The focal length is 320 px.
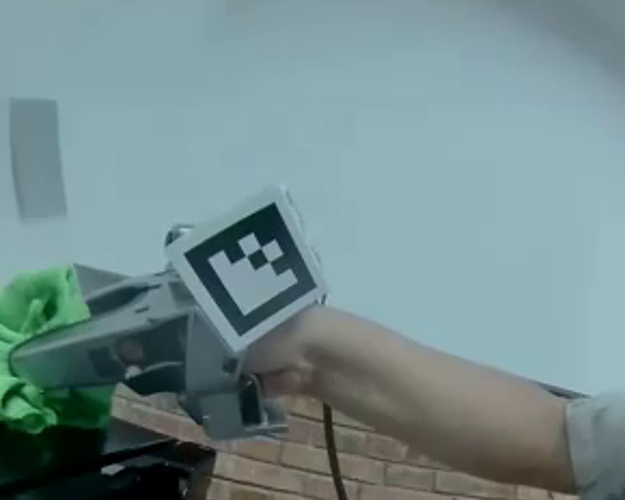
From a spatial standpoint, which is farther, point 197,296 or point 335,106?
point 335,106

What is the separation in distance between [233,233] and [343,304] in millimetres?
454

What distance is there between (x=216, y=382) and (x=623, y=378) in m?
0.942

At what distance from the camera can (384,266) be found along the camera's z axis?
63.4 cm

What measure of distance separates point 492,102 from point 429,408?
0.936 metres

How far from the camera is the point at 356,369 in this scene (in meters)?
0.213

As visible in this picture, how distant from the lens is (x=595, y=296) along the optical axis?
0.617m

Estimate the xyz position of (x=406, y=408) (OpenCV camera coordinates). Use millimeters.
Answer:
(60, 106, 197)

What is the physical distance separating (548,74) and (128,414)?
156.4cm

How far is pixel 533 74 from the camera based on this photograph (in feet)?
3.030

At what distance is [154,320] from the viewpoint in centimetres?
17.6

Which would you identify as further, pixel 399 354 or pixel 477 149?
pixel 477 149

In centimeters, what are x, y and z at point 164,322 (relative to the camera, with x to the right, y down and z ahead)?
(-7.9, 3.4, 17.6)

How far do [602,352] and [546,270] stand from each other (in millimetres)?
269

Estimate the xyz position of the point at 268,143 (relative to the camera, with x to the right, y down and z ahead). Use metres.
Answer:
(-0.097, -0.225, 0.743)

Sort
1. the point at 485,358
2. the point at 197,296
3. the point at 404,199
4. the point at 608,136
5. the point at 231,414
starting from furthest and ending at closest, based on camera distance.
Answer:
the point at 608,136
the point at 404,199
the point at 485,358
the point at 231,414
the point at 197,296

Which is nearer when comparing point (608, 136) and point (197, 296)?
point (197, 296)

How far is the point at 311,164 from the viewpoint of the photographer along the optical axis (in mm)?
721

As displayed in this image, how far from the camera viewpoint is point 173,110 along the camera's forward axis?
0.784m

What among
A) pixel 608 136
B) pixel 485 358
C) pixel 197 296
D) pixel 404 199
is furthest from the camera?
pixel 608 136

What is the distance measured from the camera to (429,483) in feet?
1.930

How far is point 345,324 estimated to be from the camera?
0.220m

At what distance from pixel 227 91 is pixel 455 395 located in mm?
830
